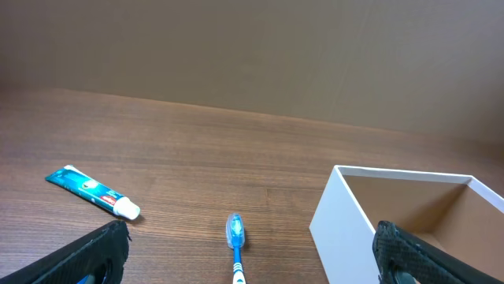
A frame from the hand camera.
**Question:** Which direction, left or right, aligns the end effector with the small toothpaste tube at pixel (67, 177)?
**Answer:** Left.

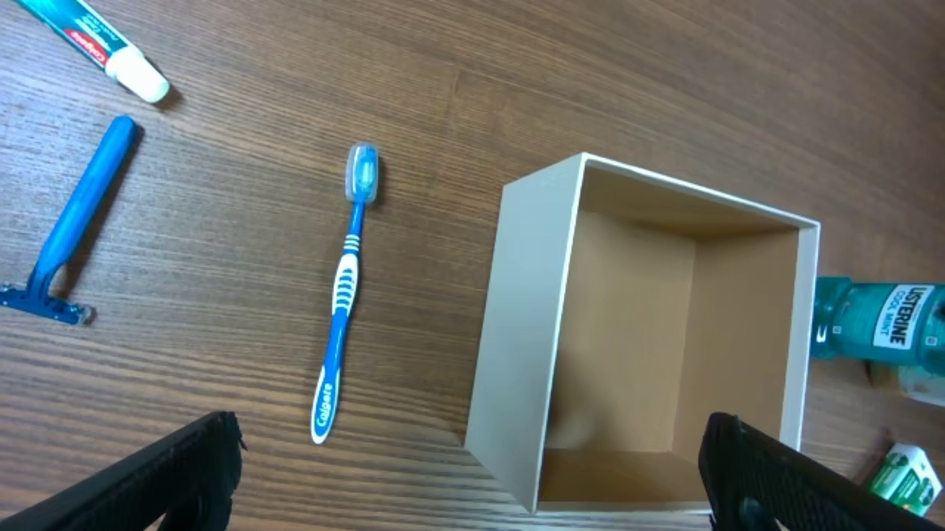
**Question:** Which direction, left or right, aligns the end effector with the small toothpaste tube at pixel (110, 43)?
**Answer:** Left.

